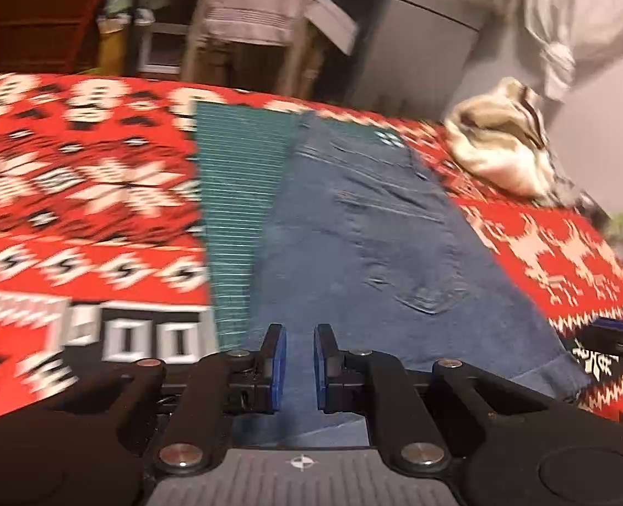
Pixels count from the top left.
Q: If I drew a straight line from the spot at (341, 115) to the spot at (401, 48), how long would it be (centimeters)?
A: approx 123.3 cm
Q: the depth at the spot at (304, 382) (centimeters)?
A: The spot at (304, 382) sits about 23.1 cm away.
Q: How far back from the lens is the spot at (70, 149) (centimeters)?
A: The spot at (70, 149) sits about 33.8 cm away.
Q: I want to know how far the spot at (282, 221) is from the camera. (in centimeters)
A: About 31.6 cm from the camera.
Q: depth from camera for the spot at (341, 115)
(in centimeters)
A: Approximately 56.9 cm.
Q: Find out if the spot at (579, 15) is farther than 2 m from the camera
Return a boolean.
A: false
